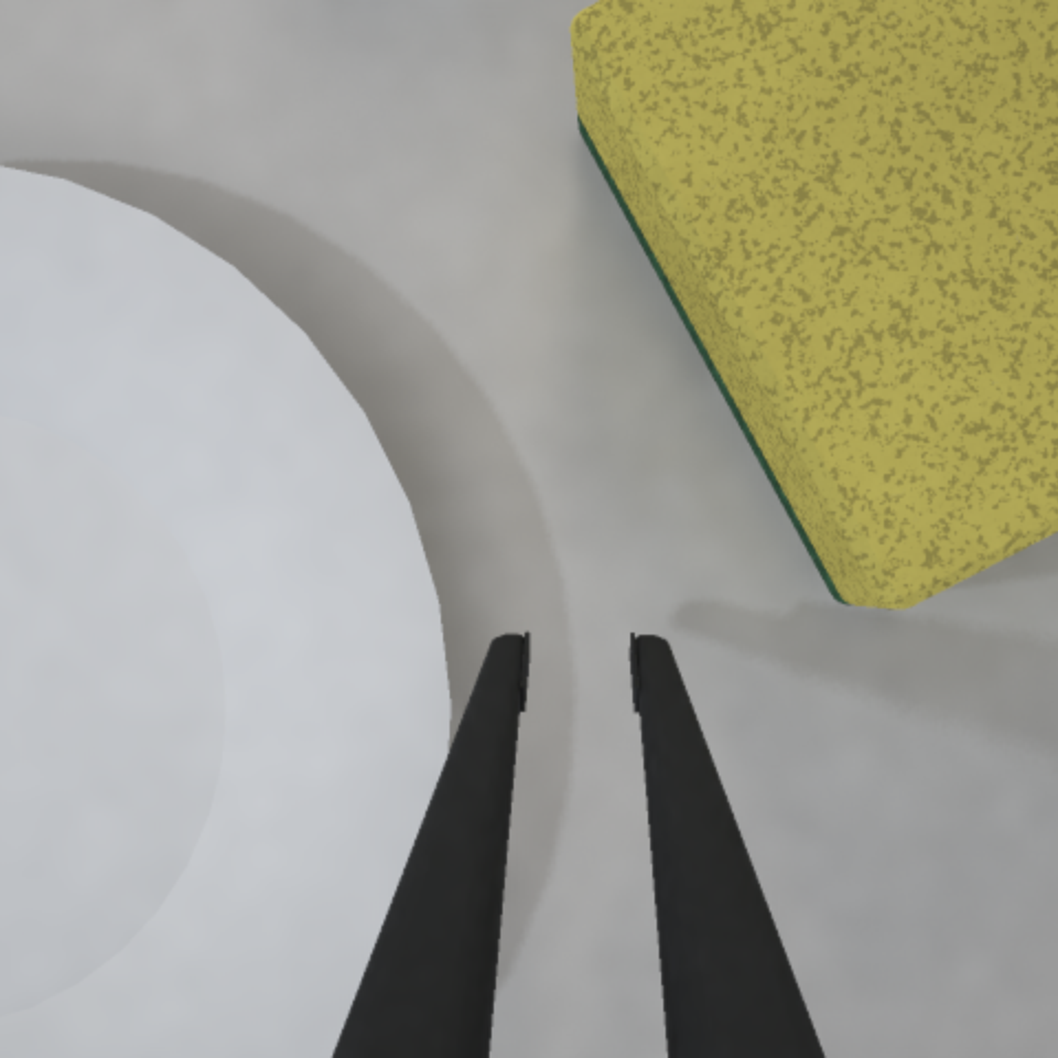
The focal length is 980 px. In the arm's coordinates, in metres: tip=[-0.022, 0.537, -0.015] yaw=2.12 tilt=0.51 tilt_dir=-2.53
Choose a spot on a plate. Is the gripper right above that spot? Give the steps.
Plate: at (111, 640)
Where the gripper would land: (584, 636)
Error right in the picture ~ -0.084 m
Error up in the picture ~ 0.000 m
Picture right, in the arm's axes = (cos(yaw), sin(yaw)) = (cos(2.12), sin(2.12)) = (-0.522, 0.853)
Picture up, in the arm's axes = (-sin(yaw), cos(yaw)) = (-0.853, -0.522)
Move = error right * picture right + error up * picture up = -0.084 * (-0.522, 0.853) + 0.000 * (-0.853, -0.522) = (0.044, -0.072) m
New position = tip + move = (-0.022, 0.537) + (0.044, -0.072) = (0.022, 0.465) m
Distance to move = sqrt(0.044**2 + (-0.072)**2) = 0.084 m
Lined up (within 0.02 m)? 0.084 >= 0.02, so no
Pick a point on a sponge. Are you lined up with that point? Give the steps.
Sponge: at (920, 265)
Where the gripper would land: (584, 636)
Error right in the picture ~ 0.049 m
Error up in the picture ~ 0.055 m
Picture right, in the arm's axes = (cos(yaw), sin(yaw)) = (cos(2.12), sin(2.12)) = (-0.522, 0.853)
Picture up, in the arm's axes = (-sin(yaw), cos(yaw)) = (-0.853, -0.522)
Move = error right * picture right + error up * picture up = 0.049 * (-0.522, 0.853) + 0.055 * (-0.853, -0.522) = (-0.072, 0.013) m
New position = tip + move = (-0.022, 0.537) + (-0.072, 0.013) = (-0.094, 0.550) m
Distance to move = sqrt((-0.072)**2 + 0.013**2) = 0.073 m
Lined up (within 0.02 m)? 0.073 >= 0.02, so no
